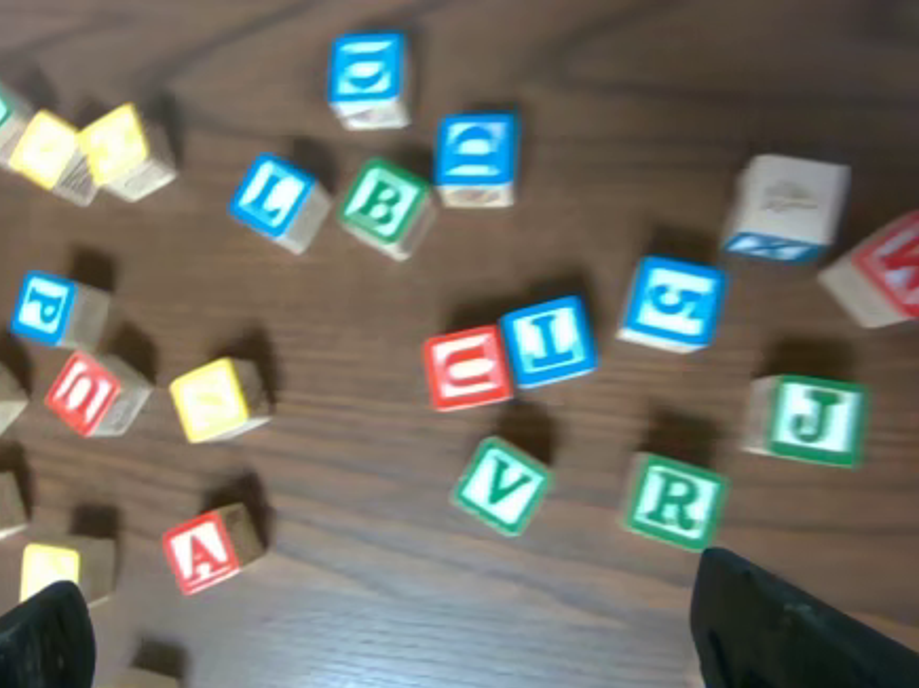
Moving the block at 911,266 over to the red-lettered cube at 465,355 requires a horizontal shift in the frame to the left.
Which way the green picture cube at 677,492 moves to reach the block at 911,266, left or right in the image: right.
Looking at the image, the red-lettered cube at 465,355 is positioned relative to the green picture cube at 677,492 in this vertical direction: up.
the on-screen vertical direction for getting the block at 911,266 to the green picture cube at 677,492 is down
